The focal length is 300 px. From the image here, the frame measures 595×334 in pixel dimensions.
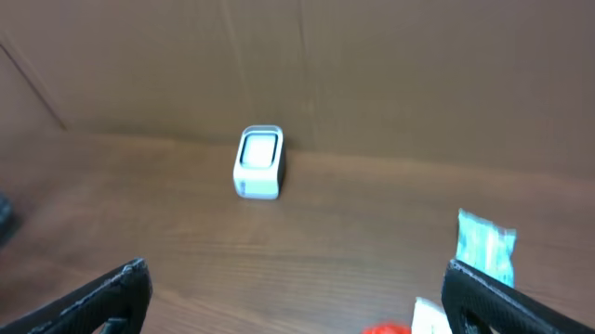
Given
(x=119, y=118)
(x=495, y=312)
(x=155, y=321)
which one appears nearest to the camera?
(x=495, y=312)

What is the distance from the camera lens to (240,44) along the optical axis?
58.1cm

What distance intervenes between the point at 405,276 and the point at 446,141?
285mm

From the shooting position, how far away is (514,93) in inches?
19.39

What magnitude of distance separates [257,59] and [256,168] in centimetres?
21.4

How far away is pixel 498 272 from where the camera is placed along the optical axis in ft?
1.355

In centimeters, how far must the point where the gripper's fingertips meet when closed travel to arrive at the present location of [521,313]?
5.8

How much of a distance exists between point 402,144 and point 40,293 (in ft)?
2.359

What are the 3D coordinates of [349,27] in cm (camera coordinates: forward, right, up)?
(50.1, 9.0, 23.1)

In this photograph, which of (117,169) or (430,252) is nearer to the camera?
(430,252)

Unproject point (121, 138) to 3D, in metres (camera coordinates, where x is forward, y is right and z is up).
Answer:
(0.855, -0.495, 0.076)

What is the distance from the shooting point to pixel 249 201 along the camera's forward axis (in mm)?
609

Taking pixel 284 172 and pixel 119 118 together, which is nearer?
pixel 284 172

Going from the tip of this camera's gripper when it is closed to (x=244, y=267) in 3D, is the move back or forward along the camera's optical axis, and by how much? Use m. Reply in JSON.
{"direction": "forward", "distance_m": 0.406}

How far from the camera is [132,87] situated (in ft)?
2.453

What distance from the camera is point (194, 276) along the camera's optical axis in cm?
50.1

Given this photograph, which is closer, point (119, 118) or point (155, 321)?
point (155, 321)

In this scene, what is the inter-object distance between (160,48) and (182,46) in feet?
0.192

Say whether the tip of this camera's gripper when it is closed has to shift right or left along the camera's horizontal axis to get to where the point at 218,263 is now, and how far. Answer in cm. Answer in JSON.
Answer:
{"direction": "left", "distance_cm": 13.1}

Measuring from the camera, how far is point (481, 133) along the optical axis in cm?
55.5

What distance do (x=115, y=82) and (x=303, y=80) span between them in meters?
0.495

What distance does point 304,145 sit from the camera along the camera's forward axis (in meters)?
0.705

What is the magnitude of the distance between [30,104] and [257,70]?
778 mm

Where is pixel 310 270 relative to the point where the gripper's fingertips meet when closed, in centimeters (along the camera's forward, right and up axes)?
(38.7, 2.5, -13.4)

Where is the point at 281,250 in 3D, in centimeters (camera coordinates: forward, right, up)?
(51.5, -2.3, -14.6)

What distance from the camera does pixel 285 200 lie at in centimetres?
59.9

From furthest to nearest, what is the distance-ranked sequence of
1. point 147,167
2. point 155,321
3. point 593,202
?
point 147,167 → point 593,202 → point 155,321
